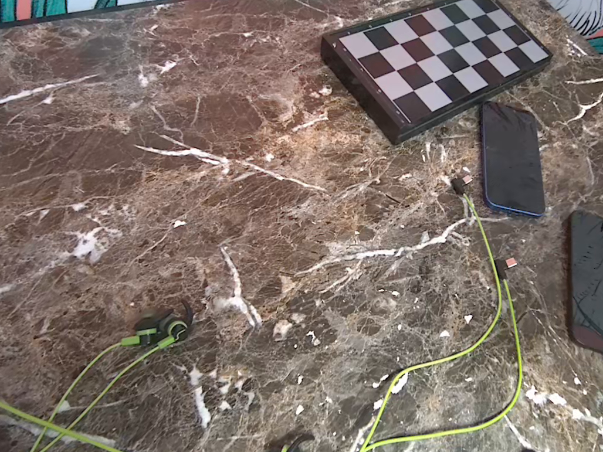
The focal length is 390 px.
How far from the camera would you say the point at 109,221 is (cm)?
around 36.3cm
Measure how far the point at 106,190 and the point at 541,26 are from each other. Measure in cm.
around 61.8cm
Please compute the straight-line distance between the point at 545,265 and the point at 111,44. Measure in cm.
around 48.5cm
closer to camera: the point at 27,402 or the point at 541,26?
the point at 27,402
In this picture, how far from the camera is the point at 443,278 (cm)?
around 34.7cm
Guess how far the point at 111,44 is from the lens. Measure in cm.
around 46.1cm
